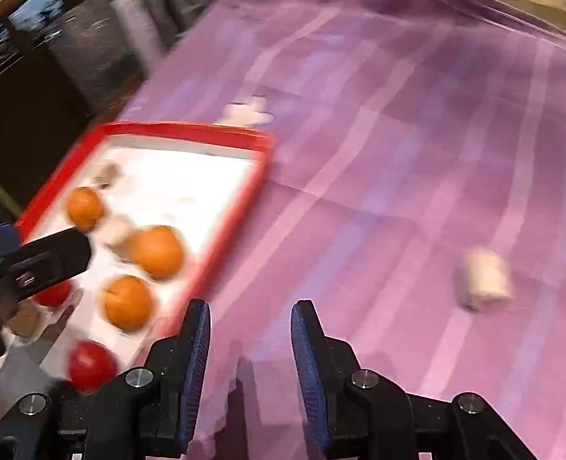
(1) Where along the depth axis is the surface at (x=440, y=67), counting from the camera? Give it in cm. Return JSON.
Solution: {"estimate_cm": 29.9}
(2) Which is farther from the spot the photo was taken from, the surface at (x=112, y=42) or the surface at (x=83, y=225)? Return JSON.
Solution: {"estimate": "surface at (x=112, y=42)"}
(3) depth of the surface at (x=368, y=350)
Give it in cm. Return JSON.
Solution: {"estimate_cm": 17.4}
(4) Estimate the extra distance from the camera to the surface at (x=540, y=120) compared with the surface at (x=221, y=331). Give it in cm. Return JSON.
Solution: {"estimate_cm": 4.1}
